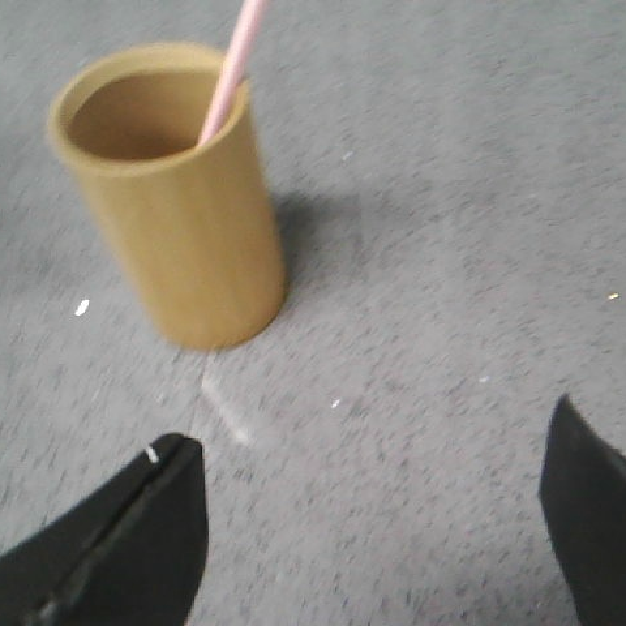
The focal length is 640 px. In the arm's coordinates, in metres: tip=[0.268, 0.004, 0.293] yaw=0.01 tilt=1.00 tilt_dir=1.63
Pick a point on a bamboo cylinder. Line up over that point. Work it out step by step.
Bamboo cylinder: at (184, 222)
Spot straight below the gripper: below the image
Offset right in the image ~ -0.082 m
Offset up in the image ~ 0.144 m
Image right, in the arm's axes = (cos(yaw), sin(yaw)) = (cos(0.01), sin(0.01)) = (1.000, 0.010)
Image up, in the arm's axes = (-sin(yaw), cos(yaw)) = (-0.010, 1.000)
Move = offset right * image right + offset up * image up = -0.082 * (1.000, 0.010) + 0.144 * (-0.010, 1.000) = (-0.083, 0.143) m
Target = tip + move = (0.268, 0.004) + (-0.083, 0.143) = (0.185, 0.147) m
Distance to move = sqrt((-0.083)**2 + 0.143**2) = 0.165 m
Lined up already (within 0.02 m)? 0.165 >= 0.02, so no
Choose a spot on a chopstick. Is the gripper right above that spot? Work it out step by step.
Chopstick: at (234, 73)
Spot straight below the gripper: below the image
Offset right in the image ~ -0.055 m
Offset up in the image ~ 0.188 m
Image right, in the arm's axes = (cos(yaw), sin(yaw)) = (cos(0.01), sin(0.01)) = (1.000, 0.010)
Image up, in the arm's axes = (-sin(yaw), cos(yaw)) = (-0.010, 1.000)
Move = offset right * image right + offset up * image up = -0.055 * (1.000, 0.010) + 0.188 * (-0.010, 1.000) = (-0.057, 0.187) m
Target = tip + move = (0.268, 0.004) + (-0.057, 0.187) = (0.211, 0.191) m
Distance to move = sqrt((-0.057)**2 + 0.187**2) = 0.195 m
Lined up (within 0.02 m)? 0.195 >= 0.02, so no
